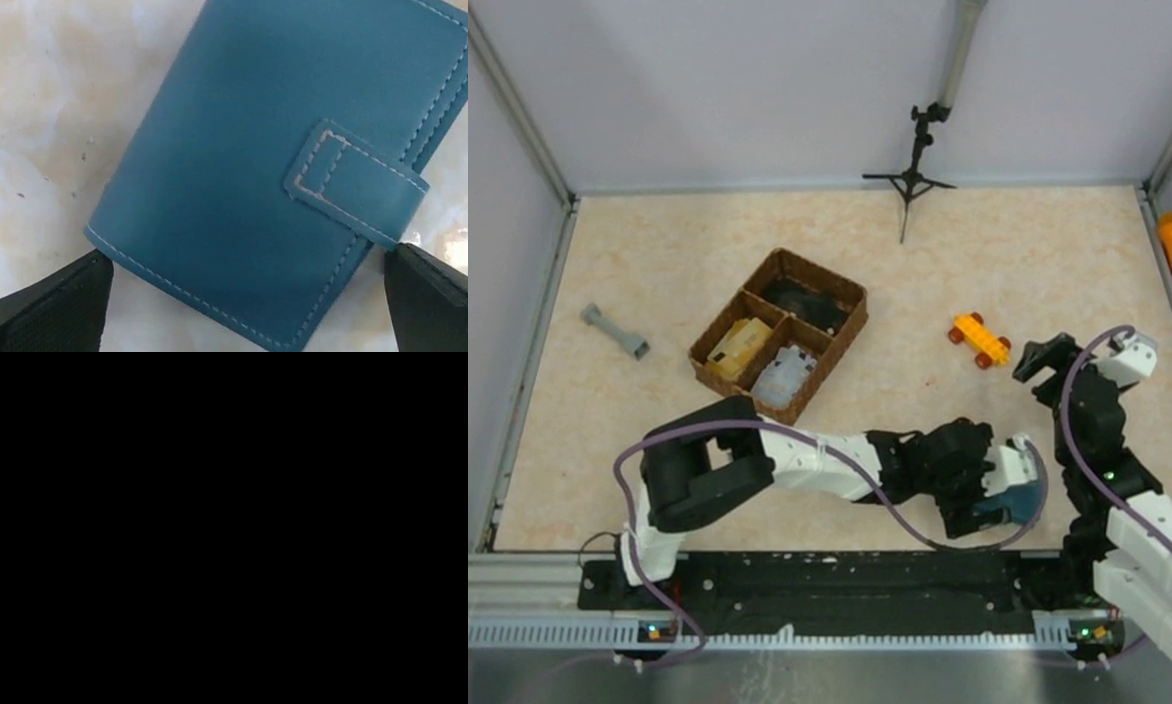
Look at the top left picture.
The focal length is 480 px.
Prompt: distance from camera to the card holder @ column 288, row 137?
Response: 12.4 centimetres

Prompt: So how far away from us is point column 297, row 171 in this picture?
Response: 12.4 centimetres

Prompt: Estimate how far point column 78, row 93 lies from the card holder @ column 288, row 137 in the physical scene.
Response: 7.4 centimetres

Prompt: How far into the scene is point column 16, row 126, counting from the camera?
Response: 16.0 centimetres

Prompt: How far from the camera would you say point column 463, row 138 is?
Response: 14.6 centimetres

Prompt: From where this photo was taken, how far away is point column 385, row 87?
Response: 12.0 centimetres

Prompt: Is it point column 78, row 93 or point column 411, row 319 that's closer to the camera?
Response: point column 411, row 319

